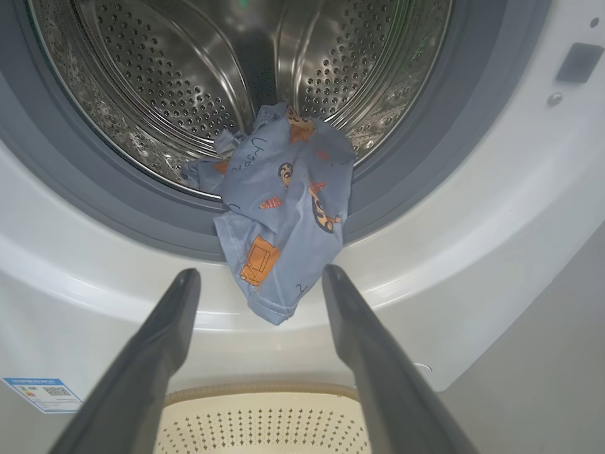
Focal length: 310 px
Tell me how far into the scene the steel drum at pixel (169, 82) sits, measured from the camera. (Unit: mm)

482 mm

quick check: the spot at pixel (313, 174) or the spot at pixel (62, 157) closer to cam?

The spot at pixel (62, 157)

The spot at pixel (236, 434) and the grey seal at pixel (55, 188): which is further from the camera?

The spot at pixel (236, 434)

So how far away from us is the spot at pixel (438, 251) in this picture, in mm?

288 mm

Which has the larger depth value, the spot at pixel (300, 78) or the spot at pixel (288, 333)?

The spot at pixel (300, 78)

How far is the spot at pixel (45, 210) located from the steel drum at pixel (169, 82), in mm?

355 mm

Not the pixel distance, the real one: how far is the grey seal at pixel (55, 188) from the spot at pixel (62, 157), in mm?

27 mm

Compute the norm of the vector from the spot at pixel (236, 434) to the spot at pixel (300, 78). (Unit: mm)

536 mm

